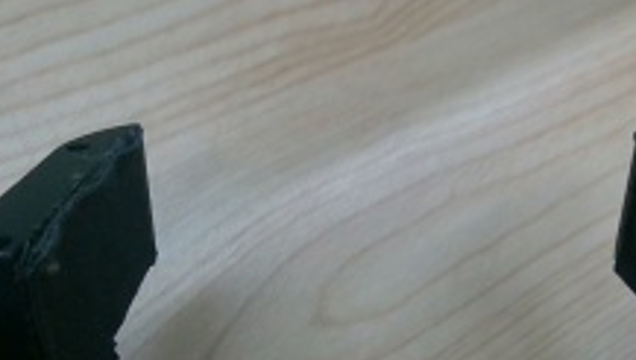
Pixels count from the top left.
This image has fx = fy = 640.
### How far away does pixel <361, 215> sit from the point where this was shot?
Approx. 12.6 centimeters.

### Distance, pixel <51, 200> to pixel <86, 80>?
Approx. 6.8 centimeters.

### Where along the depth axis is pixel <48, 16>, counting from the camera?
Approx. 14.7 centimeters.

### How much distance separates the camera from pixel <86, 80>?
Approx. 13.9 centimeters.

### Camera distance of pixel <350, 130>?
Approx. 13.5 centimeters.

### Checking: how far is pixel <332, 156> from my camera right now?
Approx. 13.2 centimeters.

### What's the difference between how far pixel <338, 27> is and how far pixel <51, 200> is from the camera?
Approx. 7.0 centimeters.

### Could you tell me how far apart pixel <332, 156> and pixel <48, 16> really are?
Approx. 7.4 centimeters.

